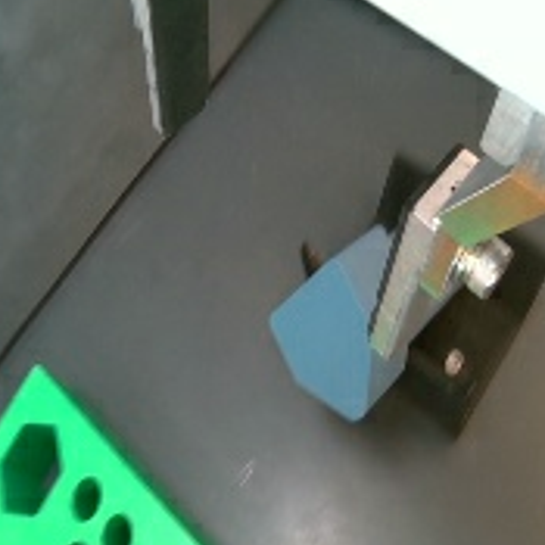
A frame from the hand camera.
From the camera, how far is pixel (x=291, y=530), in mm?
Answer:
Somewhere near 326 mm.
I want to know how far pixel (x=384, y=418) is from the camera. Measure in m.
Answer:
Its depth is about 0.340 m.
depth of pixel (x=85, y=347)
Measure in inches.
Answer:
16.5 in from the camera.
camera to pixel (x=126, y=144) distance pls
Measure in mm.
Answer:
It's roughly 460 mm from the lens.
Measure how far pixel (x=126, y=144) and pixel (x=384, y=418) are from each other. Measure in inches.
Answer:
I'd say 11.8 in.
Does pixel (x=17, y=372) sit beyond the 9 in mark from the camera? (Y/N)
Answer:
Y
